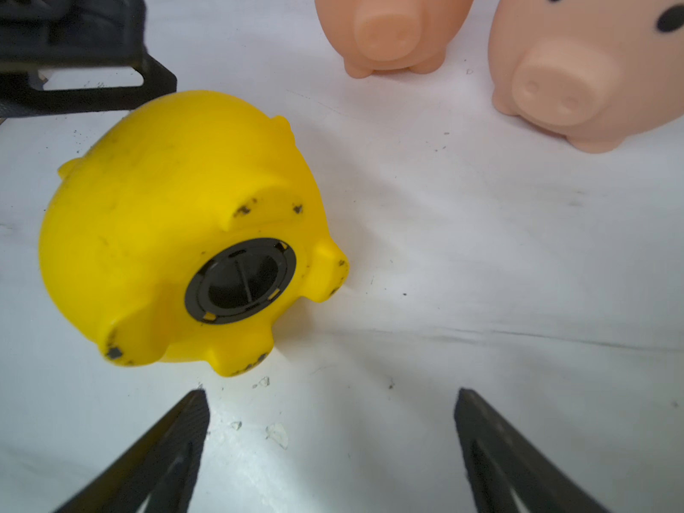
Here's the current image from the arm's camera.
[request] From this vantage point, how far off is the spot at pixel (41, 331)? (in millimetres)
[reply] Around 189 millimetres.
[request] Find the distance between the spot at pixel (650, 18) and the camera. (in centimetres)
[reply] Around 10 centimetres.
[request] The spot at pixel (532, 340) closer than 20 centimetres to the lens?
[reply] Yes.
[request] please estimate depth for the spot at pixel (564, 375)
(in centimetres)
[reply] Around 14 centimetres.
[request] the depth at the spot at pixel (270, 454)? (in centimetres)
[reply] Around 14 centimetres.
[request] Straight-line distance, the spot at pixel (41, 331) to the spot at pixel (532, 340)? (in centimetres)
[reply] Around 30 centimetres.
